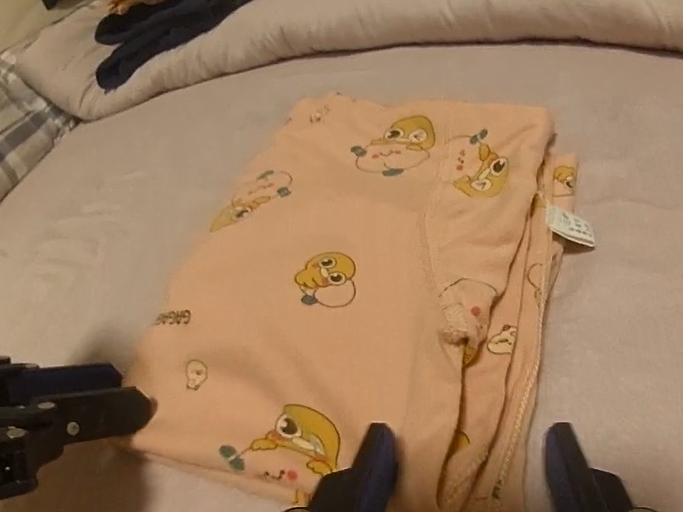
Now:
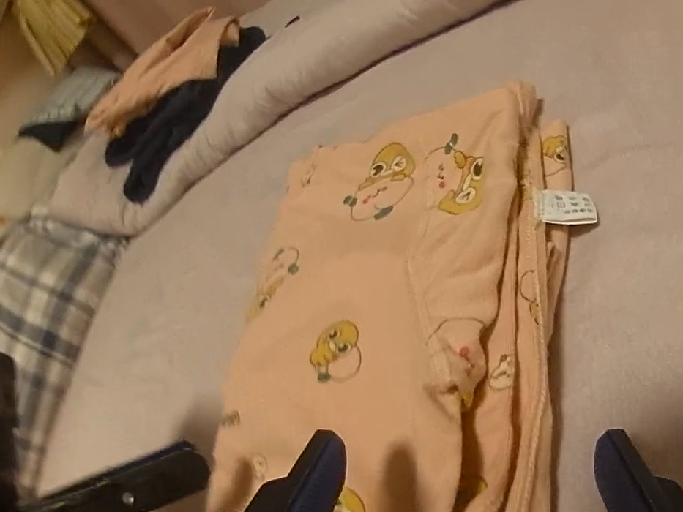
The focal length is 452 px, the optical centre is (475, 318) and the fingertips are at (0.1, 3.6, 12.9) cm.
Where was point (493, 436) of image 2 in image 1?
[485, 396]
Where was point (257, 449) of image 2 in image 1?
[203, 354]
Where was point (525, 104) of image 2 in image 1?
[552, 130]
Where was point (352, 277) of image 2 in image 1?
[357, 219]
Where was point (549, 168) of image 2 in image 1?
[557, 190]
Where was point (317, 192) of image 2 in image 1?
[323, 132]
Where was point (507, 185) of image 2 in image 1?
[531, 187]
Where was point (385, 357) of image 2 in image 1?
[382, 298]
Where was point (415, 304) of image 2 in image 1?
[428, 258]
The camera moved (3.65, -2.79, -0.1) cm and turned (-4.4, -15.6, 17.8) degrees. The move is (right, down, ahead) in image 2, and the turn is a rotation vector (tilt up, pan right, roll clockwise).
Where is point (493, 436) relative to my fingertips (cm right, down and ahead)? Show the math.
Match in image 1: (485, 396)
Lens distortion: small
With the camera's turn undone = (485, 396) rotated by (4.4, 15.6, -17.8) degrees = (629, 337)
Disparity in x = 629 - 493 = 136 px
Pixels from centre = 629 - 475 = 154 px
Depth = (focal length * move right - pixels from centre * move ahead) / disparity = (452 * 3.65 - 154 * (-0.1)) / 136 = (1649.8 - (-15.4)) / 136 = 1665.2 / 136 = 12.2 cm
Right of the camera = (x - centre x) * depth / focal length = (493 - 475) * 12.2 / 452 = 0.5 cm
Down from the camera = (y - centre y) * depth / focal length = (436 - 318) * 12.2 / 452 = 3.2 cm
Offset = (right, down, depth) - fingertips = (0.5, 3.2, 12.2) - (0.1, 3.6, 12.9) = (0.4, -0.4, -0.7) cm
Between the fingers? yes
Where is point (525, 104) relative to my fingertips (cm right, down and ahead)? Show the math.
Match in image 1: (552, 130)
Lens distortion: large, but it mostly cancels out here
With the camera's turn undone = (552, 130) rotated by (4.4, 15.6, -17.8) degrees = (615, 36)
Disparity in x = 615 - 525 = 90 px
Pixels from centre = 615 - 475 = 140 px
Depth = (focal length * move right - pixels from centre * move ahead) / disparity = (452 * 3.65 - 140 * (-0.1)) / 90 = (1649.8 - (-14)) / 90 = 1663.8 / 90 = 18.5 cm
Right of the camera ≈ 2.2 cm
Down from the camera ≈ -9.7 cm
Offset = (right, down, depth) - fingertips = (2.2, -9.7, 18.5) - (0.1, 3.6, 12.9) = (2.1, -13.3, 5.6) cm
Between the fingers? no
